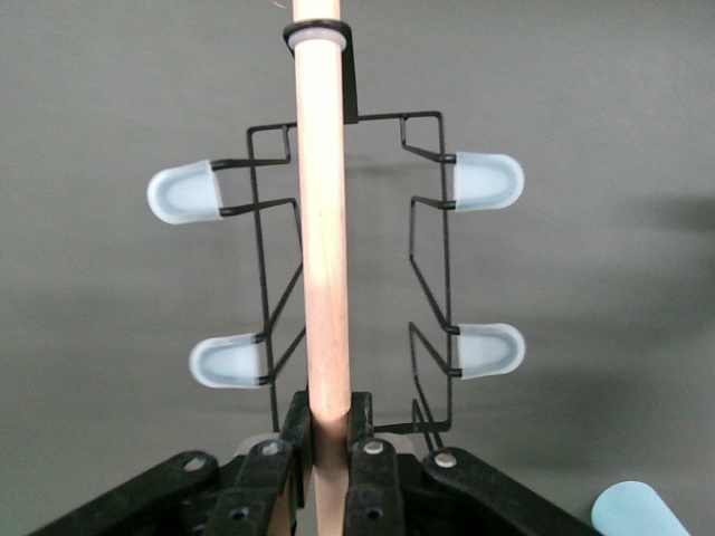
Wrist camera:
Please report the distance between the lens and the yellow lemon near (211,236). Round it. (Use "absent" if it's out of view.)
absent
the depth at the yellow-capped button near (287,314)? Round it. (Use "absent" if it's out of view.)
absent
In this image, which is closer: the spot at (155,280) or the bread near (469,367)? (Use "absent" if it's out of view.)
absent
